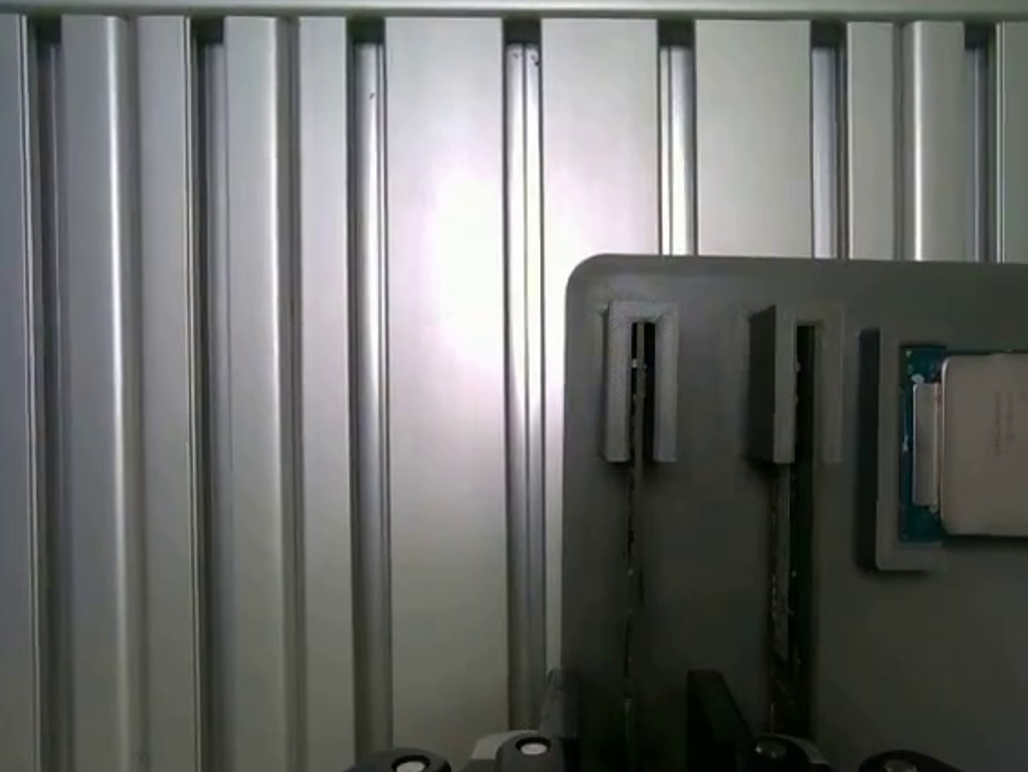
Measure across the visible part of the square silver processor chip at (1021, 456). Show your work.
True span ≈ 4.2 cm
Edge pixels: (1021, 354), (1021, 536)
Span in pixels = 536 - 354 = 182 px
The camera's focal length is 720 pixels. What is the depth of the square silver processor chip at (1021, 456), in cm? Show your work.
Depth = focal length * true span / span in pixels = 720 * 4.2 / 182 = 16.6 cm
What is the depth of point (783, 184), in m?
0.185
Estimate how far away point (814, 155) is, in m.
0.188
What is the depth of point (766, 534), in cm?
17.7
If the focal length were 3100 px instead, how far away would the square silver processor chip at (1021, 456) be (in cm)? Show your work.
Depth = focal length * true span / span in pixels = 3100 * 4.2 / 182 = 71.5 cm
